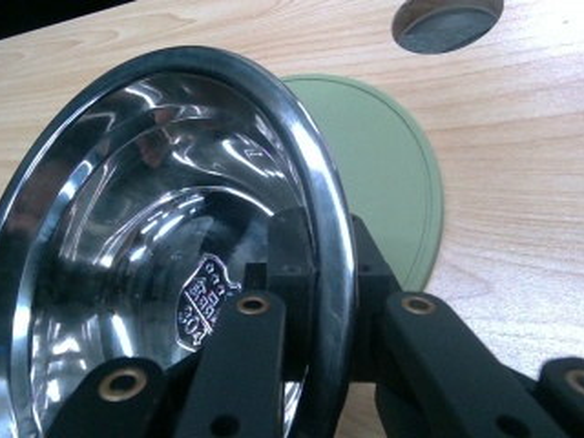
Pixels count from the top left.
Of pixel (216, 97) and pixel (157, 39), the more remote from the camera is pixel (157, 39).
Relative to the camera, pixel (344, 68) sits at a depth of 20.5 cm.
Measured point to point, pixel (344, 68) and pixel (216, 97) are 12.3 cm apart.
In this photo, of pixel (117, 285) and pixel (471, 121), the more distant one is pixel (471, 121).
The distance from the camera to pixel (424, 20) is 21.2 cm.
